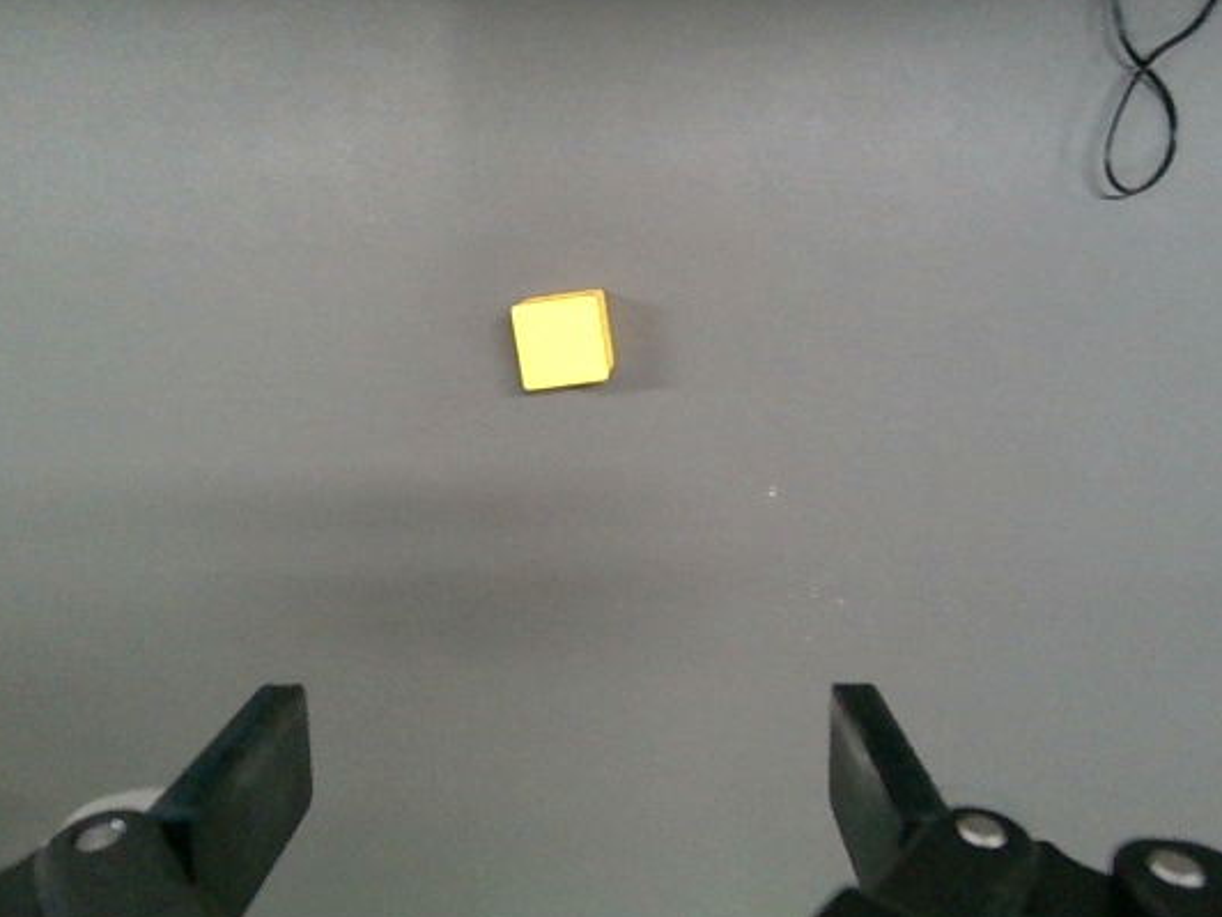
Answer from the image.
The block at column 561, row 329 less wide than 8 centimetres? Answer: Yes
